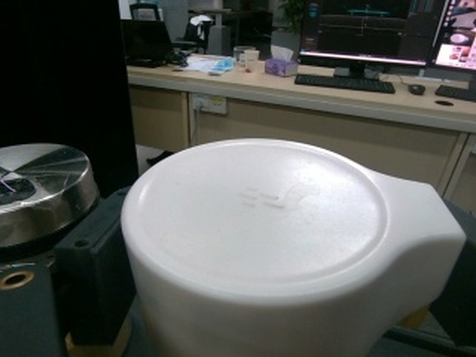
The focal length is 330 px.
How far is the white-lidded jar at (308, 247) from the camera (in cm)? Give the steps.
Actual size ~ 7.0 cm
Edges: (127, 247), (461, 247)
Size in pixels = 461 - 127 = 334 px
Distance from the camera = focal length * actual size / size in pixels = 330 * 7.0 / 334 = 6.9 cm
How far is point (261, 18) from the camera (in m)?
3.408
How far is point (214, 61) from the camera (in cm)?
181.5
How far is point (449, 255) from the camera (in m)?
0.070
